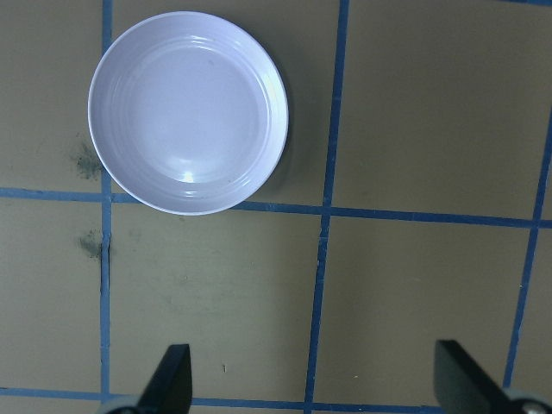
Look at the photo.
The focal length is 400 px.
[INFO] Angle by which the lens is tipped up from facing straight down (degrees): 9 degrees
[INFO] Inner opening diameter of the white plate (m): 0.190 m
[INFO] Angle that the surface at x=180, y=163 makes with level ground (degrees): 1 degree
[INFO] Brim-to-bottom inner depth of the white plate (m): 0.023 m
